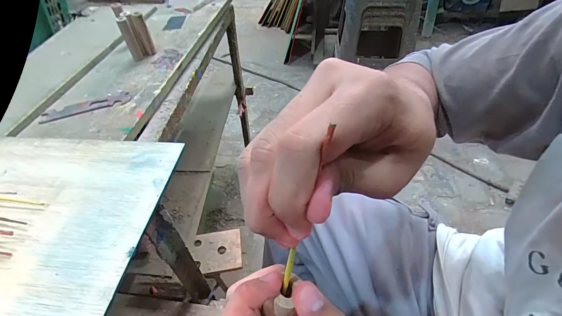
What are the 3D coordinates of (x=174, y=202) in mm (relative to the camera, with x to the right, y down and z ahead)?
(-246, 103, 705)

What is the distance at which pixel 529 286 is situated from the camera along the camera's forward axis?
226 millimetres

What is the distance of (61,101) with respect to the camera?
508 mm

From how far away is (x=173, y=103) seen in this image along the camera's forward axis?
52.7 centimetres

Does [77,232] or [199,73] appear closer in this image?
[77,232]

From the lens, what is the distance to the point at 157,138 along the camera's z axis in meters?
0.47

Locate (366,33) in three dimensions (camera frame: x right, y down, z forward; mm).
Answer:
(451, -655, 1605)

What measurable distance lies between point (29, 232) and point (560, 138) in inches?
19.07

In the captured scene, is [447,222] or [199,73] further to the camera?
[447,222]

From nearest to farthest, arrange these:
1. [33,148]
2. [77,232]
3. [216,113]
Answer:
[77,232], [33,148], [216,113]

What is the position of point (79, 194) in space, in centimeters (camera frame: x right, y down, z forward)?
(-23.4, 4.2, 35.3)

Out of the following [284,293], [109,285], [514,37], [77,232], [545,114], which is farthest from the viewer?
[77,232]

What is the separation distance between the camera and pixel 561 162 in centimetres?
21.6

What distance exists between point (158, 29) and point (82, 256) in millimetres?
552

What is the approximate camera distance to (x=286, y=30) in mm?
2424

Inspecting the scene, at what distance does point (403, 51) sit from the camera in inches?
60.55

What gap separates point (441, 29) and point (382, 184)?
2.64m

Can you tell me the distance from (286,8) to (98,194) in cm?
247.5

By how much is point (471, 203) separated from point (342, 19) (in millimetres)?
1064

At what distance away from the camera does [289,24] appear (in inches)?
95.06

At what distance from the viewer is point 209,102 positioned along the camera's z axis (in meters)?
0.96

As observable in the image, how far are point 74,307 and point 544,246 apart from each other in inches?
14.72

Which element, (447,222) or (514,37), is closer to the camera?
(514,37)
